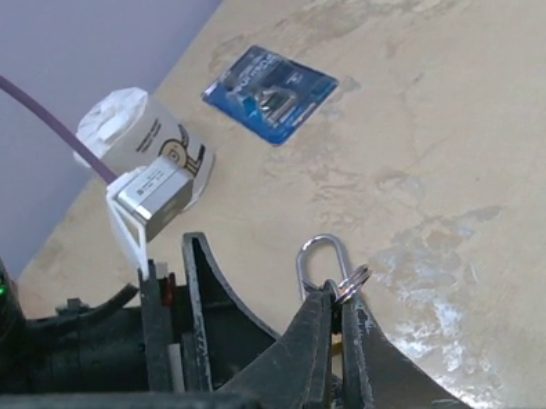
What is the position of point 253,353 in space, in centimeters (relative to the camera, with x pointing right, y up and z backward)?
(-1.0, -7.6, -27.5)

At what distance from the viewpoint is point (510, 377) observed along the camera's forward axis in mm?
334

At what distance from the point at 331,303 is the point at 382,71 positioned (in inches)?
19.42

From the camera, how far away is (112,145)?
56.4 cm

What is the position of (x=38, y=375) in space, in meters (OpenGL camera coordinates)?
(-0.115, -0.084, -0.277)

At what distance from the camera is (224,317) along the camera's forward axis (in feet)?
0.905

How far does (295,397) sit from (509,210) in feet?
1.230

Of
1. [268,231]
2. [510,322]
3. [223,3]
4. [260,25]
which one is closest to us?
[510,322]

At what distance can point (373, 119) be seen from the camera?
547 millimetres

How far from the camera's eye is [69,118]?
0.793 meters

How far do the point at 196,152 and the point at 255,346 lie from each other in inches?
15.19

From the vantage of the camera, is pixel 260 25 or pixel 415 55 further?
pixel 260 25

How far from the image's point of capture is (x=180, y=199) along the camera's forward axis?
33.7 centimetres

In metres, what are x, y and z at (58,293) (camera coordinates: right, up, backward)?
(-0.254, -0.108, -0.679)

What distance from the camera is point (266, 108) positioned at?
0.648 m

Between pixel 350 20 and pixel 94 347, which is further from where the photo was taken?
pixel 350 20

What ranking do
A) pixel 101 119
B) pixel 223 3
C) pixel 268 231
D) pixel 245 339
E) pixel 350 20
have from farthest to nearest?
pixel 223 3, pixel 350 20, pixel 101 119, pixel 268 231, pixel 245 339

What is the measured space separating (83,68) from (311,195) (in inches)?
17.06

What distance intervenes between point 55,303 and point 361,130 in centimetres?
41.3

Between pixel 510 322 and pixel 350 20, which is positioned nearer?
pixel 510 322

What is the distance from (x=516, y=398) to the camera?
1.067 ft

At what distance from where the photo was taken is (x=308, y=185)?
54.5cm

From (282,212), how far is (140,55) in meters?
0.431
